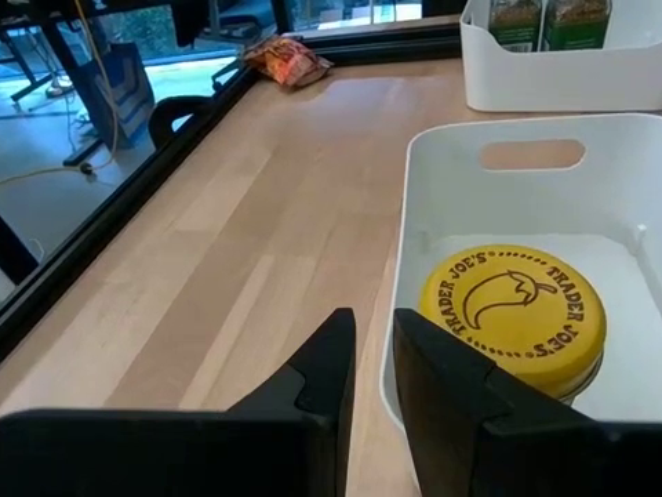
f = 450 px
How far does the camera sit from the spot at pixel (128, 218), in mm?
400 mm
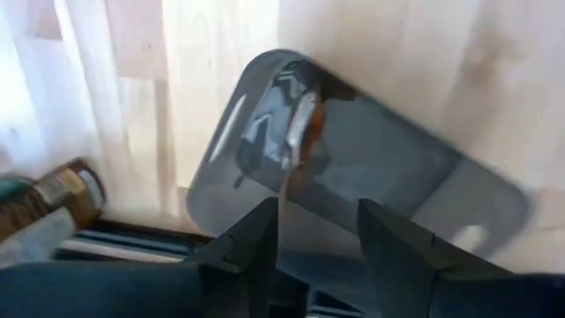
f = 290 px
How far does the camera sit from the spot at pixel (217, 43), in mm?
234 mm
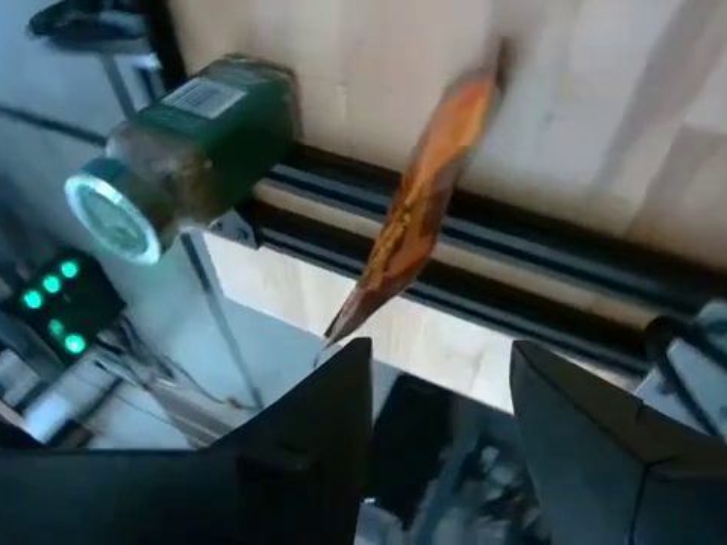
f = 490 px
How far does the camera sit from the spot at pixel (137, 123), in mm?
203 mm
